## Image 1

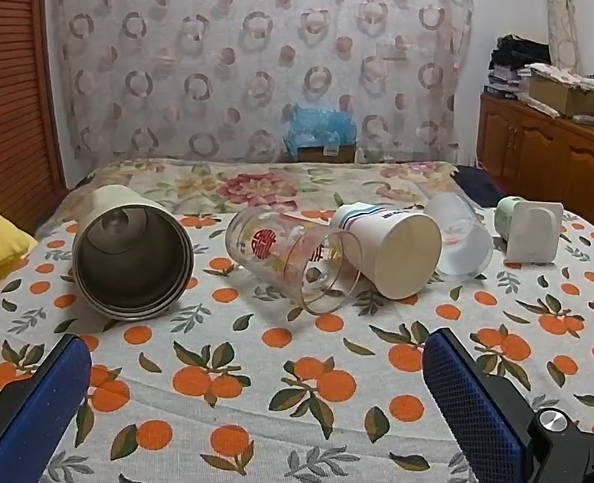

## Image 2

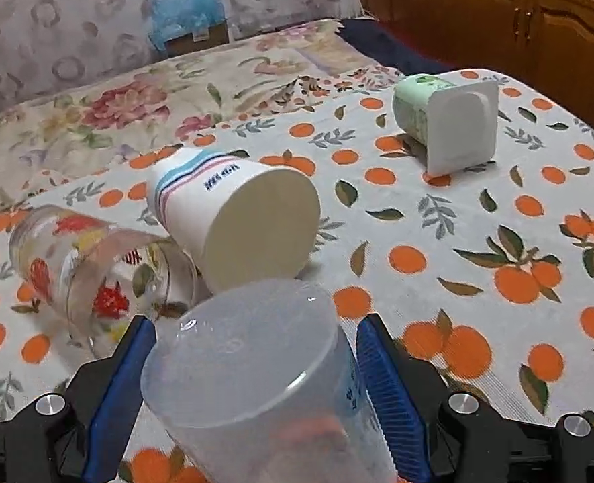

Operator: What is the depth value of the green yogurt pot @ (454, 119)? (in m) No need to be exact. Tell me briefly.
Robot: It's about 0.25 metres away.
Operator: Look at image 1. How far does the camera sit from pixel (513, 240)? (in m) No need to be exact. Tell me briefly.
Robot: That's 0.37 metres.
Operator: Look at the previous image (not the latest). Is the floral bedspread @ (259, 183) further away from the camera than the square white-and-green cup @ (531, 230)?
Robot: yep
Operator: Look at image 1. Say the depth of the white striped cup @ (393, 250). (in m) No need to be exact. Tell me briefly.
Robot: Depth: 0.31 metres.
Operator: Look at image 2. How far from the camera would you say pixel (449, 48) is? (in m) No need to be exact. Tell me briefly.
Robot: I'd say 1.56 metres.
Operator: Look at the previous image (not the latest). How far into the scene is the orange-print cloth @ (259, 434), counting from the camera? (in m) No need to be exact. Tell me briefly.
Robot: About 0.21 metres from the camera.
